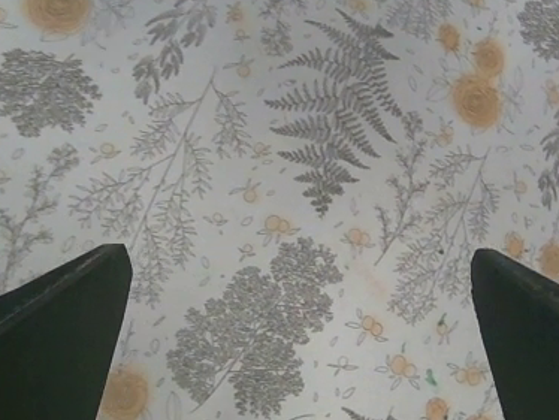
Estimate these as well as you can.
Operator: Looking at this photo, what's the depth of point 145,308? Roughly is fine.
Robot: About 37 cm.
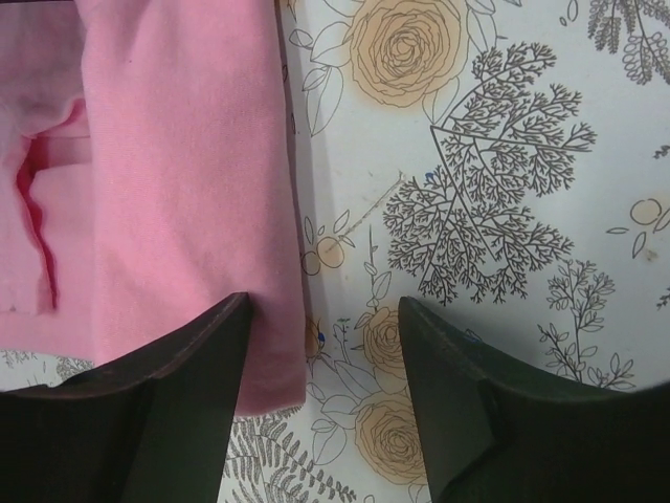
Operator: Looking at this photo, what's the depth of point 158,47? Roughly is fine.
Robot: About 15 cm.
